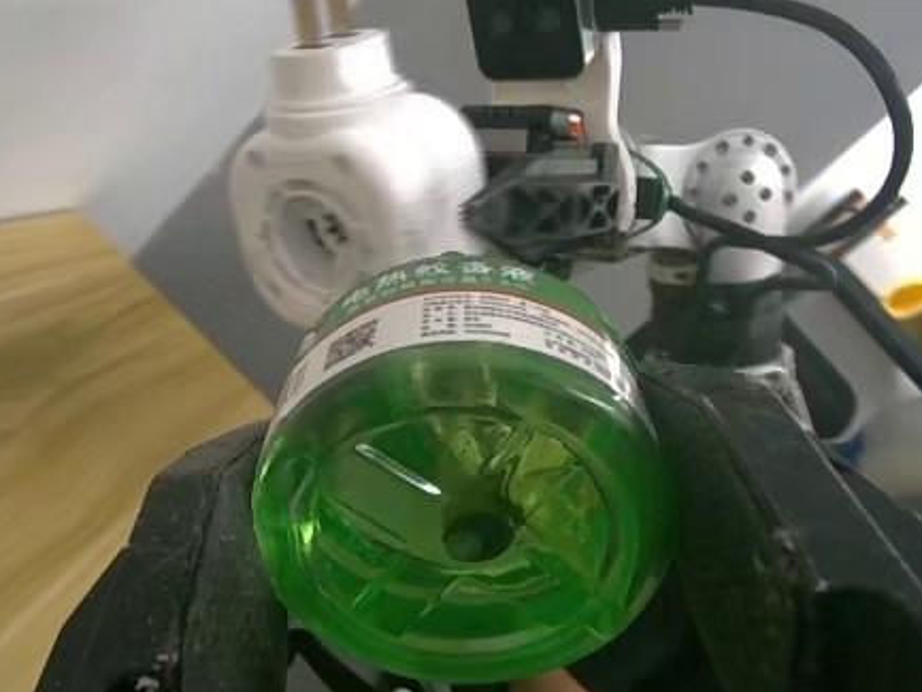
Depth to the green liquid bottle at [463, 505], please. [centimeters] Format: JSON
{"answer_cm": 9}
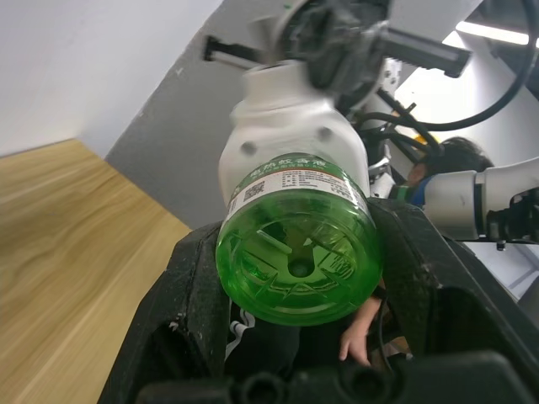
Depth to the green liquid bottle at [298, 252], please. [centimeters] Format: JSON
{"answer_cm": 8}
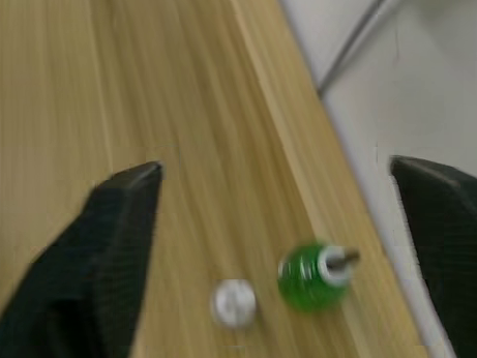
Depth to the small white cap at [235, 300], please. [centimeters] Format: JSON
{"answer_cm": 24}
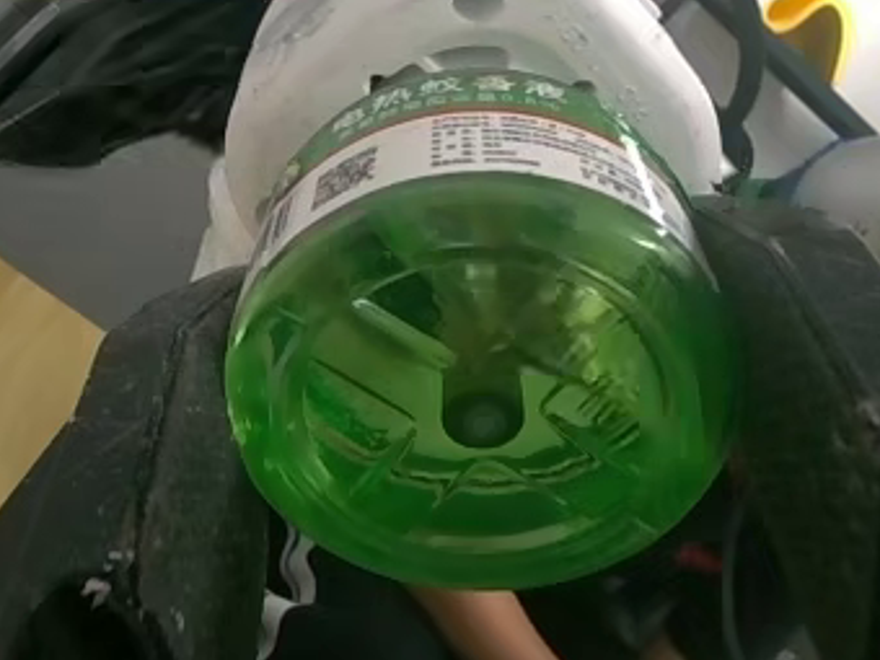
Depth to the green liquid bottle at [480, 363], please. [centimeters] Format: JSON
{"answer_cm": 8}
